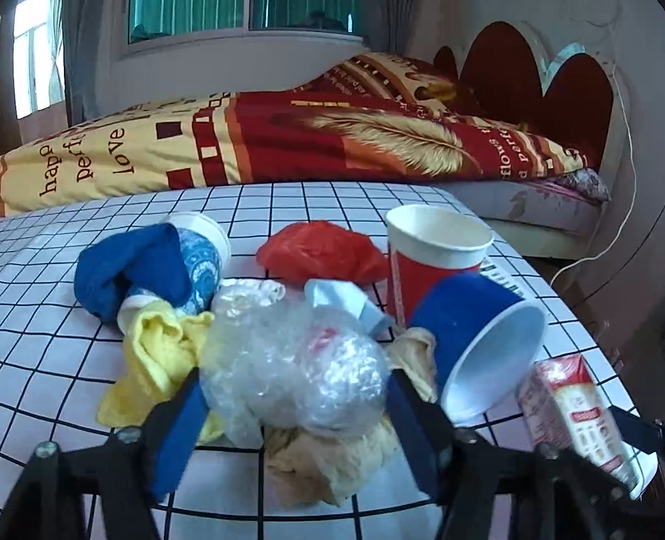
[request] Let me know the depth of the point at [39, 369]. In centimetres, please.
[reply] 14.6 centimetres.
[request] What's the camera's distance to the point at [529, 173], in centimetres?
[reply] 60.0 centimetres.
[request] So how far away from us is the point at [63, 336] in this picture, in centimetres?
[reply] 17.8 centimetres.
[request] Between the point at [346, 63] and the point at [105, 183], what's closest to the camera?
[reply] The point at [105, 183].
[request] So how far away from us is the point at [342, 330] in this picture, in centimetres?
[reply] 11.6 centimetres.
